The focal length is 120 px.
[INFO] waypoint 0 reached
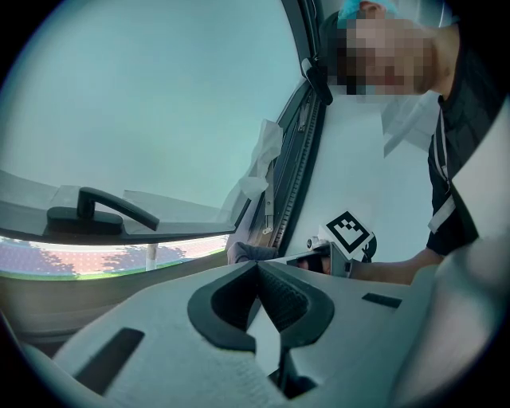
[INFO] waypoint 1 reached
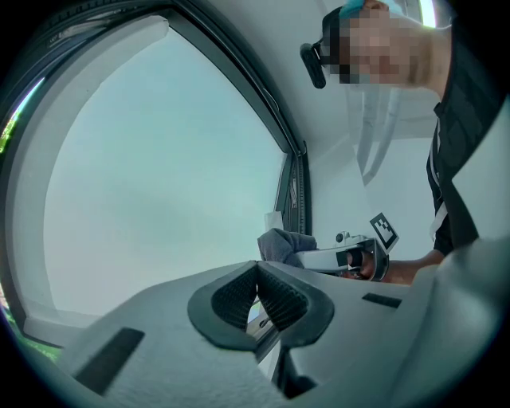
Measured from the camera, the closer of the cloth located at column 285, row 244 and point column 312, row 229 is the cloth located at column 285, row 244.
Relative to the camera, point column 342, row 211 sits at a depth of 46.1 centimetres.
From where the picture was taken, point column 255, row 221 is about 47.0 centimetres away.
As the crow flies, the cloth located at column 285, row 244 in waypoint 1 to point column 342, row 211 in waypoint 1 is 46.4 centimetres.
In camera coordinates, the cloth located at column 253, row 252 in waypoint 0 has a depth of 18.5 centimetres.
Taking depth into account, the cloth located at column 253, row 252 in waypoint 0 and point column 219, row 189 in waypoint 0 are 21.5 centimetres apart.
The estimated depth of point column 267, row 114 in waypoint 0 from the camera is 34.7 centimetres.
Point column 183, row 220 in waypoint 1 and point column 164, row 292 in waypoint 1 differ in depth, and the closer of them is point column 164, row 292 in waypoint 1.
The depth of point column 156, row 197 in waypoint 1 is 19.9 centimetres.
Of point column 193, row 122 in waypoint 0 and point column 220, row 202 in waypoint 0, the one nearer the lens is point column 193, row 122 in waypoint 0.
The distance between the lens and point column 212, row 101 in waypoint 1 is 27.1 centimetres.
